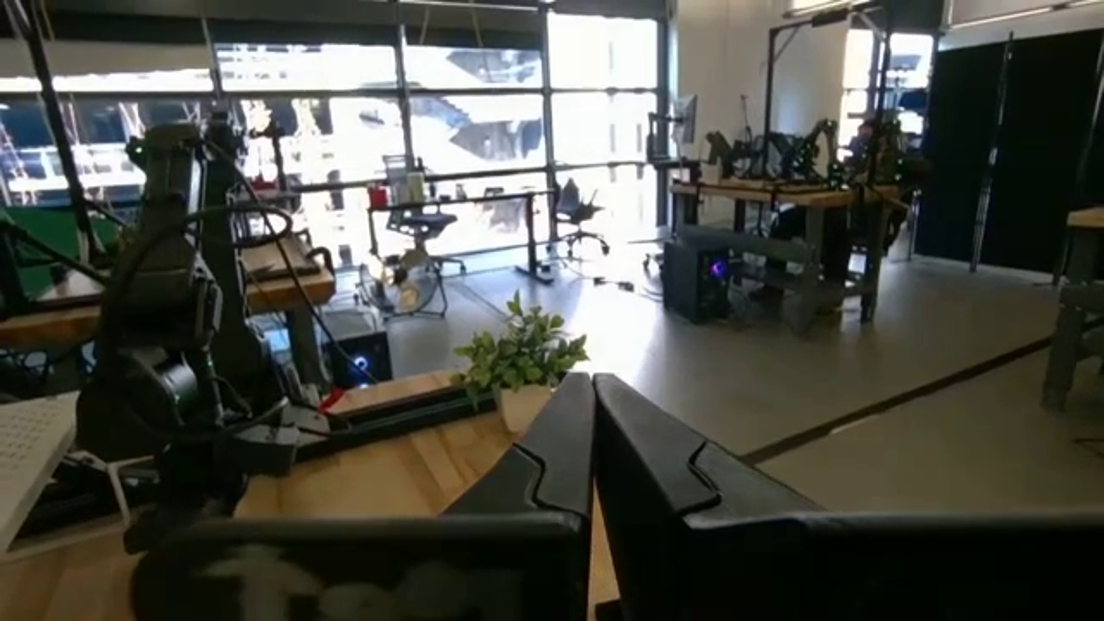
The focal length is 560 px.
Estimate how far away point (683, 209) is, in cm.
410.8
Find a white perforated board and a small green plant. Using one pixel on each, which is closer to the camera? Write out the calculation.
White perforated board: pixel (37, 421), depth ≈ 48.5 cm
Small green plant: pixel (530, 356), depth ≈ 70.3 cm
Comparison: 48.5 < 70.3
Closer to the camera: white perforated board
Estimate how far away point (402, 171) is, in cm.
454.0
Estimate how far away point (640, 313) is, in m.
3.976
